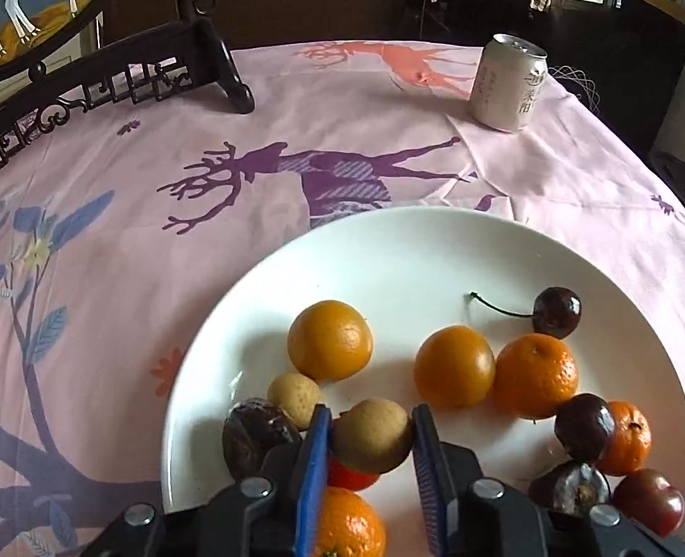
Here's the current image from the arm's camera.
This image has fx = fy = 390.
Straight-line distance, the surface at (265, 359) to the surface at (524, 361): 12 centimetres.
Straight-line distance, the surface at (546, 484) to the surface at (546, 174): 25 centimetres.
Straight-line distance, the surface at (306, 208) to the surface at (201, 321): 10 centimetres.
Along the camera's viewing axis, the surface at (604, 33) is 113 centimetres out.
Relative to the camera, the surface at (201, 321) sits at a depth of 20 centimetres.
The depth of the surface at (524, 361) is 15 centimetres.
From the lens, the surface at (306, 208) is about 25 centimetres away.
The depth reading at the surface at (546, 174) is 28 centimetres.
